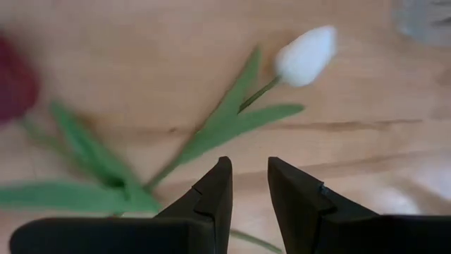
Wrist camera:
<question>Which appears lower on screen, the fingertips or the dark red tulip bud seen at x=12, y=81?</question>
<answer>In the 2D image, the fingertips appear lower than the dark red tulip bud seen at x=12, y=81.</answer>
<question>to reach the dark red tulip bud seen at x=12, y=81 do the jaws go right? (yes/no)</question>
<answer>no</answer>
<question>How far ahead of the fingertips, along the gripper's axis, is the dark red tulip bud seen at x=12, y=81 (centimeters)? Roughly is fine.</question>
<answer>3 centimeters from the fingertips.</answer>
